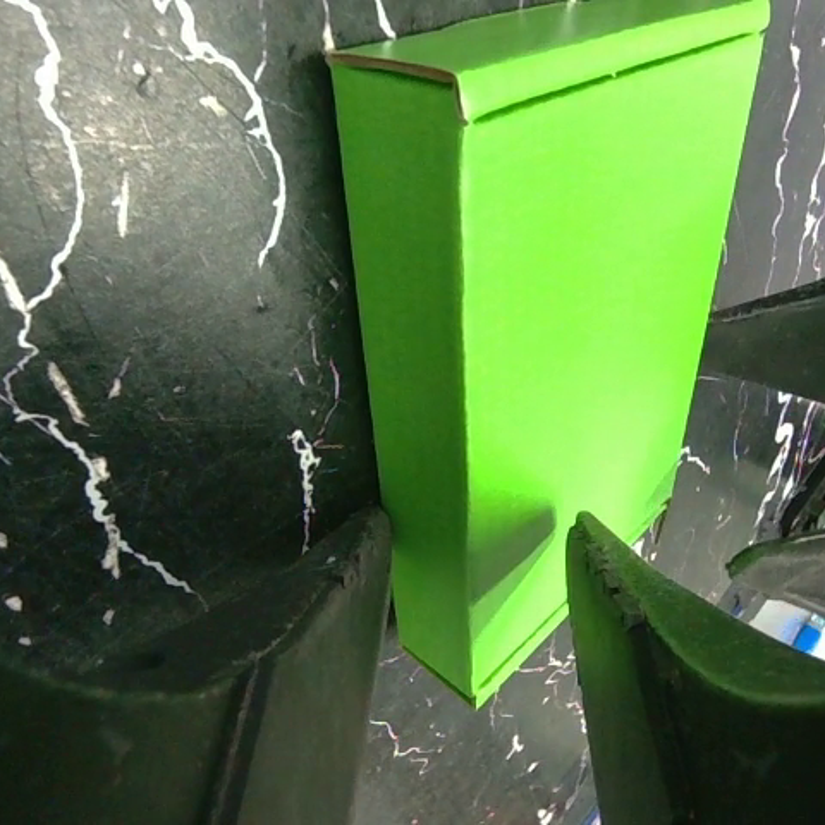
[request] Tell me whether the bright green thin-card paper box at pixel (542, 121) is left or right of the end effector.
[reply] Right, as far as I can tell.
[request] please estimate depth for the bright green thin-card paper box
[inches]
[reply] The bright green thin-card paper box sits about 3.9 inches away.
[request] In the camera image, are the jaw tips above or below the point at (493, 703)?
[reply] In the camera image, the jaw tips are above the point at (493, 703).
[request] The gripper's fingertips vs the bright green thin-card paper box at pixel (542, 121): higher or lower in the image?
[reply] In the image, the gripper's fingertips appear lower than the bright green thin-card paper box at pixel (542, 121).
